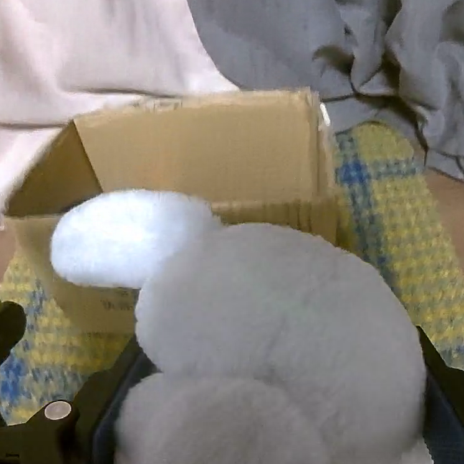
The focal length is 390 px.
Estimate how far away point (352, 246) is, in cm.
38.5
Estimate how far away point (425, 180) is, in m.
0.463
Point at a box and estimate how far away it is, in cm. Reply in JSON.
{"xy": [256, 153], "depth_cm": 35.3}
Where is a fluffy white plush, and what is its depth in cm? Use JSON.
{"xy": [117, 237], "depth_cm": 10.7}
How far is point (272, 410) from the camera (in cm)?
7.4
